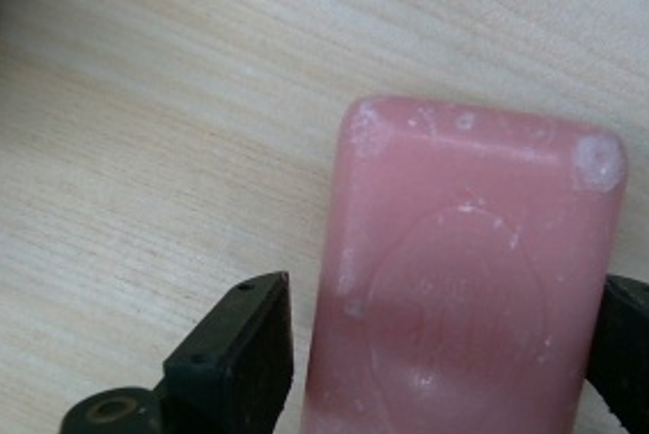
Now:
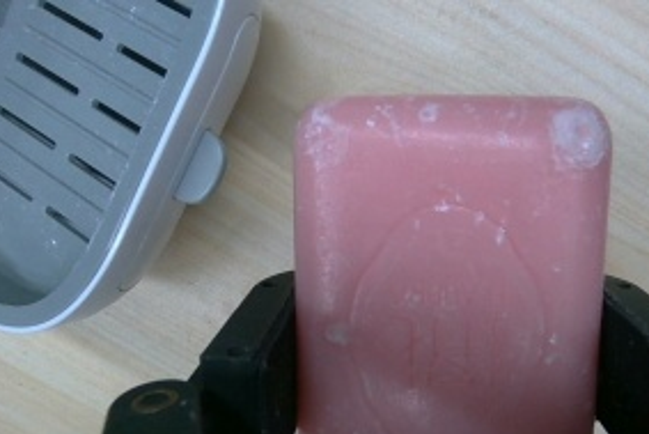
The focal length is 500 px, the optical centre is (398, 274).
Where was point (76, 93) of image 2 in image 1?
out of view
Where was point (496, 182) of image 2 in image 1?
moved
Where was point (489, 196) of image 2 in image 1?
moved
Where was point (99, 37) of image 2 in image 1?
out of view
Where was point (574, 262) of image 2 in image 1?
moved
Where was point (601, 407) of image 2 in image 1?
on the gripper
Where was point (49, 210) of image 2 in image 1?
out of view
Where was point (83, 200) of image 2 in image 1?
out of view
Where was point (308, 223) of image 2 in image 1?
moved
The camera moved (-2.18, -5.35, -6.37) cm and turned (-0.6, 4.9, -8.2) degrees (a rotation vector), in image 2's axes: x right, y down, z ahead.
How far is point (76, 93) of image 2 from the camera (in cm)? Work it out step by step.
Match in image 1: out of view, so can't triangulate
Depth by eye ≈ 13.9 cm
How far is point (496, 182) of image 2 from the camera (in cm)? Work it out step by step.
Match in image 1: it moved, so can't triangulate
Depth by eye ≈ 7.6 cm
